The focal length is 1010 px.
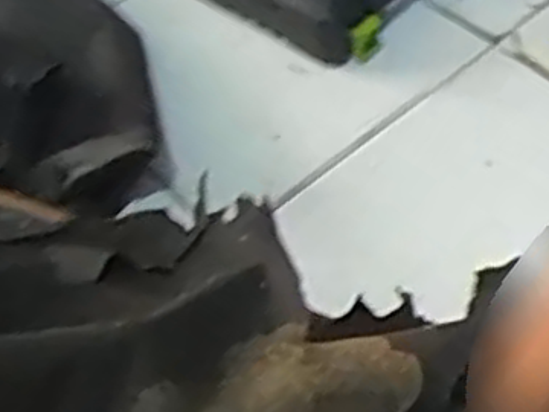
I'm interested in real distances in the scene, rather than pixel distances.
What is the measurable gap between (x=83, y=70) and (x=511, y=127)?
0.448m

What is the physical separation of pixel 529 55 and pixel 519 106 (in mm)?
79

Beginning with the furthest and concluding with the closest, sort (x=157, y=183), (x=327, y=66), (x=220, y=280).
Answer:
(x=327, y=66) → (x=157, y=183) → (x=220, y=280)

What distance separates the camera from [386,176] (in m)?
1.036

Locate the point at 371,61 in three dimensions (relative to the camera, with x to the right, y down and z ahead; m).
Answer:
(0.110, -0.163, 1.134)

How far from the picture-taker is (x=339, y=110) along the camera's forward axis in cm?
108.8

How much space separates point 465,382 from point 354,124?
50.4cm

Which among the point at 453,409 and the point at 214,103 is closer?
the point at 453,409

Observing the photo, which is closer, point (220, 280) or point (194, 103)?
point (220, 280)

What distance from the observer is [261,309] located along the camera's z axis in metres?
0.687

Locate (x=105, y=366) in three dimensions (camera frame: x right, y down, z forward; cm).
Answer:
(-9.4, 9.0, 57.7)

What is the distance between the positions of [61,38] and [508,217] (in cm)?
49.1

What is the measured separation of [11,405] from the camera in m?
0.559

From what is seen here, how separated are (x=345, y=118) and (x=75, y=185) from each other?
29.2 cm

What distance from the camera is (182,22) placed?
3.785 feet

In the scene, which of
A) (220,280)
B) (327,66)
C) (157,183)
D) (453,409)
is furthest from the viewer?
(327,66)

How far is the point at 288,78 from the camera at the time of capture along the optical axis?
1109 millimetres

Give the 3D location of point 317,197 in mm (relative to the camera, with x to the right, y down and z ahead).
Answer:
(44, -9, 1022)

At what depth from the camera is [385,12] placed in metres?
1.133

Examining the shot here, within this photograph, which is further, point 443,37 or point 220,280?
point 443,37

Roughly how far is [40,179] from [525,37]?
55.2 cm

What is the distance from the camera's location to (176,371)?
598mm

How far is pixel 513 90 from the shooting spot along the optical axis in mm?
1076
